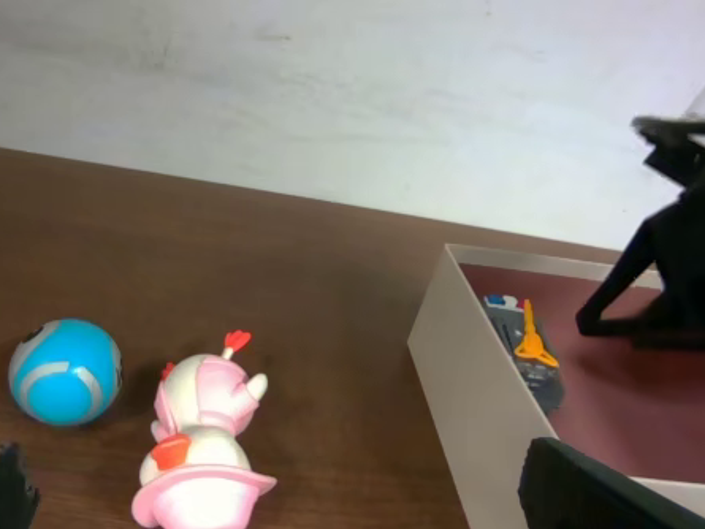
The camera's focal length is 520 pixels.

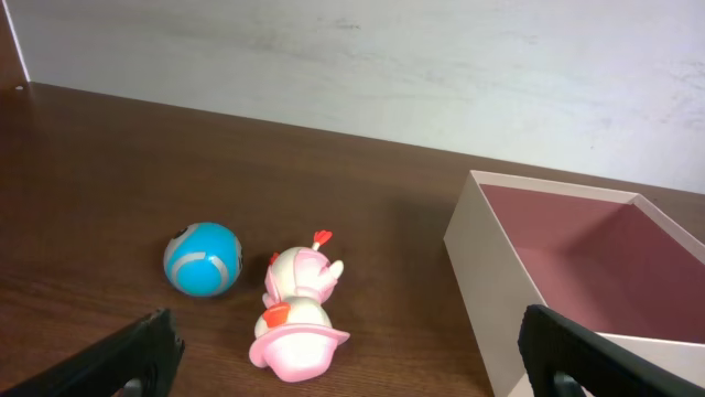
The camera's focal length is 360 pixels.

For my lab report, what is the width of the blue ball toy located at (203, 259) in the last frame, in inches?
2.2 inches
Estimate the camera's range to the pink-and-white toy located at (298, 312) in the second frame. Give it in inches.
9.4 inches
